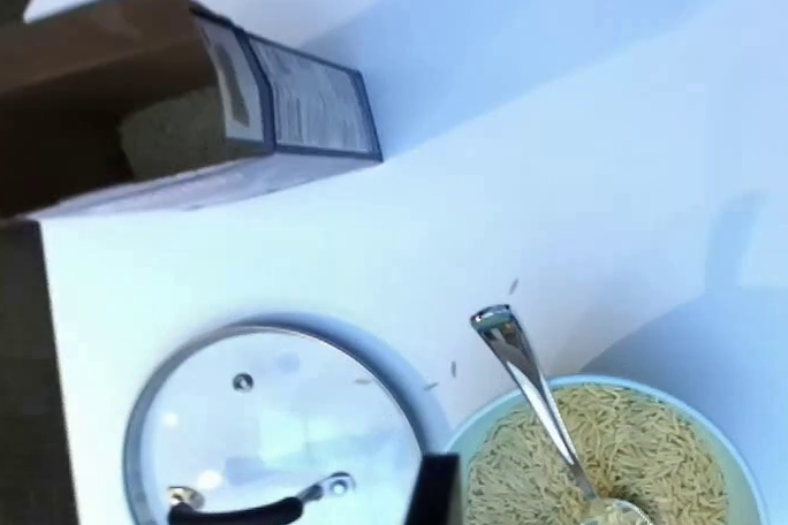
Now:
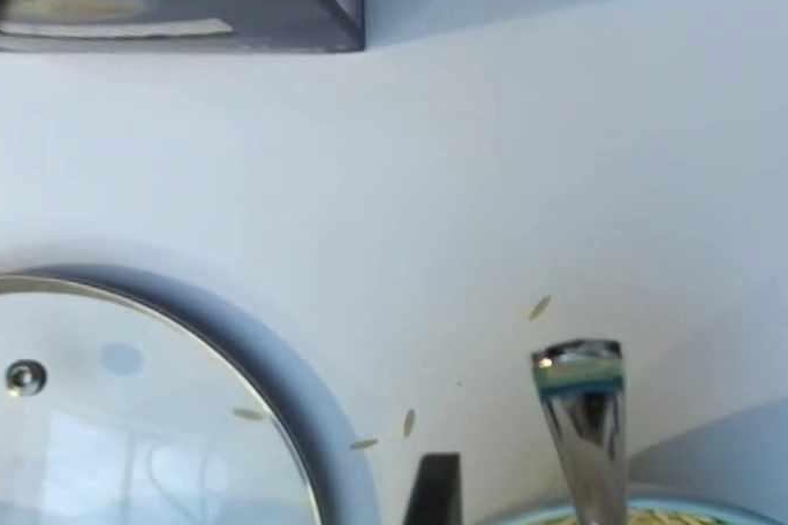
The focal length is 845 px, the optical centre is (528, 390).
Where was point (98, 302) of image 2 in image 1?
[269, 334]
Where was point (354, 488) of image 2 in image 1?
[431, 413]
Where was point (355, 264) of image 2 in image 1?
[404, 283]
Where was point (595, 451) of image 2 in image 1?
[511, 357]
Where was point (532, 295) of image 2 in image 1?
[508, 280]
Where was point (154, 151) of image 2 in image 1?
[284, 243]
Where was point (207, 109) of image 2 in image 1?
[307, 214]
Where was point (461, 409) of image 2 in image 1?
[481, 355]
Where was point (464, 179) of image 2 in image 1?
[454, 221]
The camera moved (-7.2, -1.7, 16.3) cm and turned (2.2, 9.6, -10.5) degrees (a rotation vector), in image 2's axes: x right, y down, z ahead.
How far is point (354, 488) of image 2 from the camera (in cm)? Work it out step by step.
Match in image 1: (431, 413)
Lens distortion: small
With the camera's turn undone = (431, 413) rotated by (-2.2, -9.6, 10.5) degrees = (278, 415)
Shift in x = 278 - 354 = -76 px
Pixels from centre = 278 - 528 = -250 px
Depth = (focal length * move right - pixels from centre * move ahead) / shift = (845 * (-7.2) - (-250) * 16.3) / (-76) = (-6084 - (-4075)) / (-76) = -2009 / (-76) = 26.4 cm
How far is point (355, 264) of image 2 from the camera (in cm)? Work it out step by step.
Match in image 1: (404, 283)
Lens distortion: small
With the camera's turn undone = (404, 283) rotated by (-2.2, -9.6, 10.5) degrees = (276, 278)
Shift in x = 276 - 355 = -79 px
Pixels from centre = 276 - 528 = -252 px
Depth = (focal length * move right - pixels from centre * move ahead) / shift = (845 * (-7.2) - (-252) * 16.3) / (-79) = (-6084 - (-4107.6)) / (-79) = -1976.4 / (-79) = 25.0 cm
